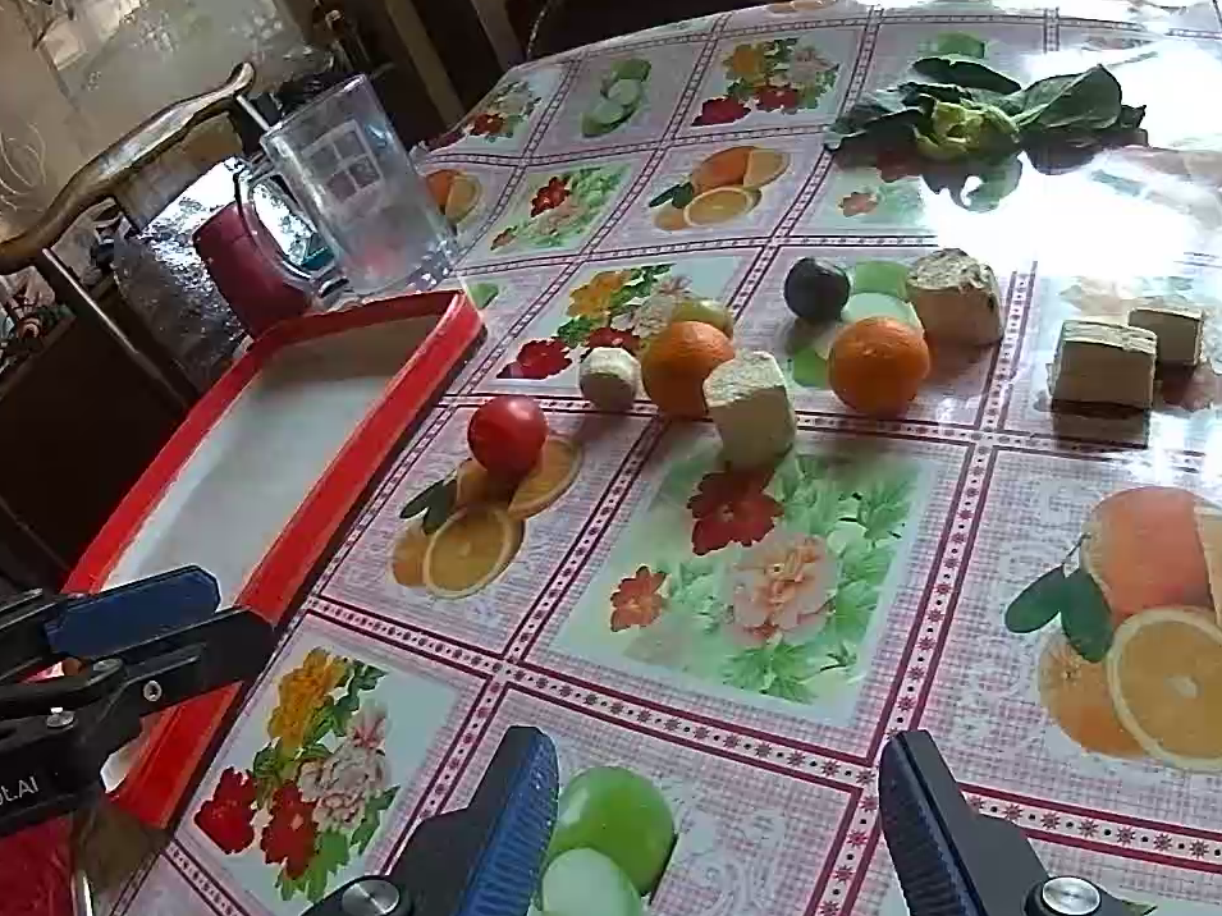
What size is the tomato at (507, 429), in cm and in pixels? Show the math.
Actual span ~ 3.2 cm
Opposite edges: (491, 473), (520, 397)
Span in pixels = sqrt((520 - 491)**2 + (473 - 397)**2) = 81 px
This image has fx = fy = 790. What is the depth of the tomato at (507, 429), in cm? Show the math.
Depth = focal length * actual span / span in pixels = 790 * 3.2 / 81 = 31.2 cm
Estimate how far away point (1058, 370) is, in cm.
23.7
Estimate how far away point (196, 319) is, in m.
0.748
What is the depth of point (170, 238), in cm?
69.2
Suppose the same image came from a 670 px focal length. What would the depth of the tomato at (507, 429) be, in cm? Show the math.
Depth = focal length * actual span / span in pixels = 670 * 3.2 / 81 = 26.5 cm
